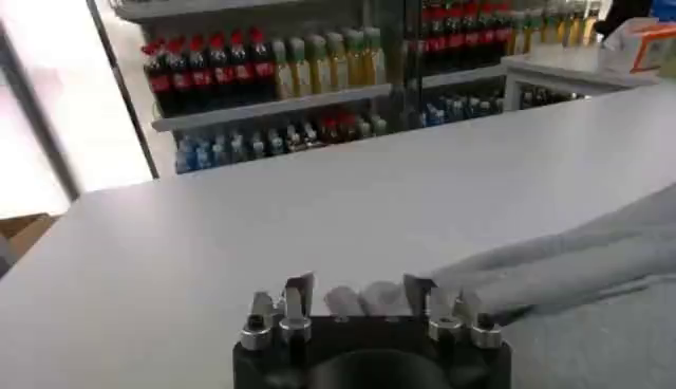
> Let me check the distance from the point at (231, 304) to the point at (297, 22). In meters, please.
1.50
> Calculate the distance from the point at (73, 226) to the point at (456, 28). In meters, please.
1.42
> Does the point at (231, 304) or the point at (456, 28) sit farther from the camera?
point at (456, 28)
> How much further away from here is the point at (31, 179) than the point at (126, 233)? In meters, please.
1.40
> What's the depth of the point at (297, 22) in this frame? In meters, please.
1.52
